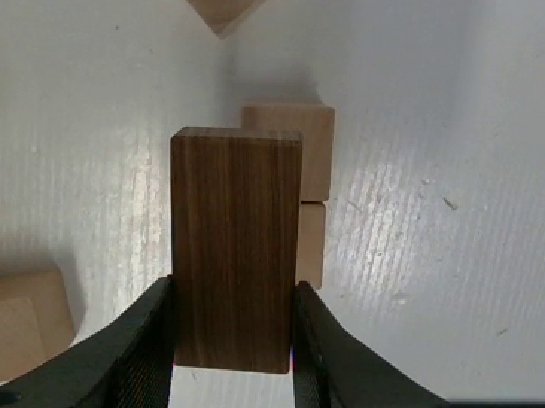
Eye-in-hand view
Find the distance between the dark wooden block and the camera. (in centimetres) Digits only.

13.5

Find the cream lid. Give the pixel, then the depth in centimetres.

Not in this picture

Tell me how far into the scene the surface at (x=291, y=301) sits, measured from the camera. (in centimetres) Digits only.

13.9

